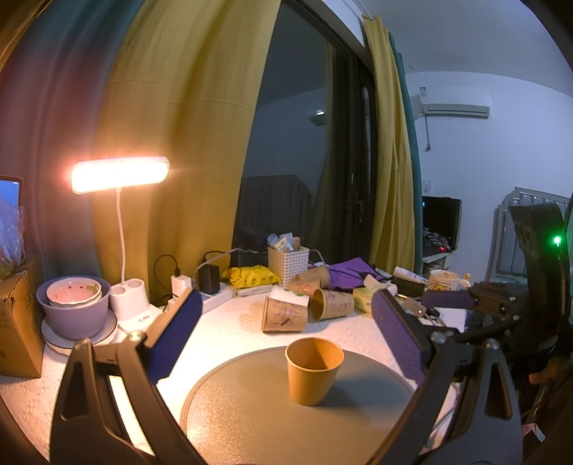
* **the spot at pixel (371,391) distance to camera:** 234 mm
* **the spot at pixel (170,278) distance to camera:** 457 mm
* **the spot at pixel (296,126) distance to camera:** 1001 mm
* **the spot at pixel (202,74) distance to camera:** 405 mm
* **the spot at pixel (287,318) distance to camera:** 389 mm
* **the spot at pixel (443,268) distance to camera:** 1399 mm
